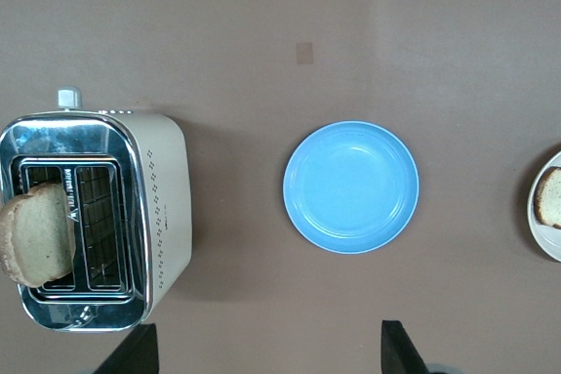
hand move to the cream-and-chrome toaster at pixel <94, 220>	Left: 216 mm, up: 3 mm, forward: 258 mm
